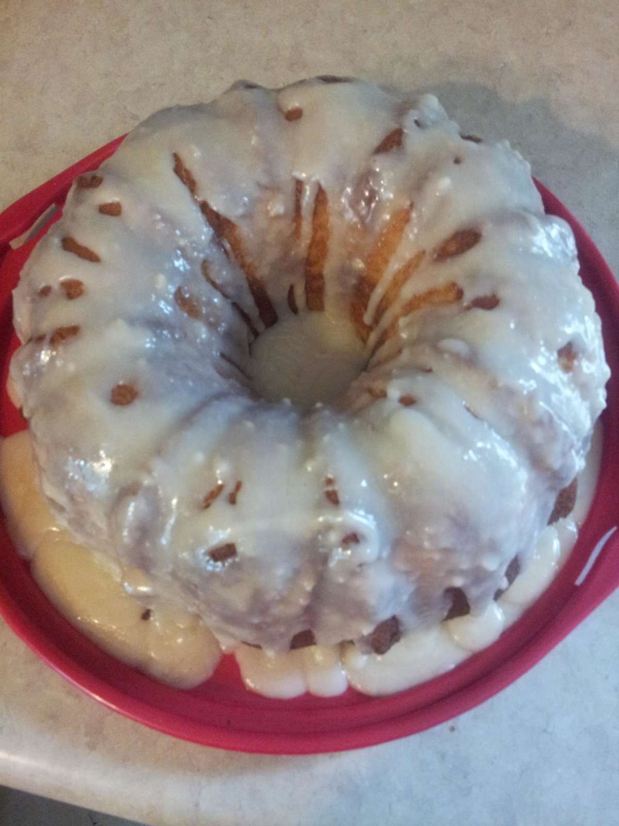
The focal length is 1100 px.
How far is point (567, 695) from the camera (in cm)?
51.0
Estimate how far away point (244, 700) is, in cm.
48.4
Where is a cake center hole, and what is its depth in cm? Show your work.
Location: (306, 359)
Edge pixels: (249, 372), (363, 346)
Size in pixels = sqrt((363 - 249)^2 + (372 - 346)^2) = 117 px
True size: about 5.6 cm
Distance = focal length * true size / size in pixels = 1100 * 5.6 / 117 = 52.6 cm
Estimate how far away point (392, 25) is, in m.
0.681
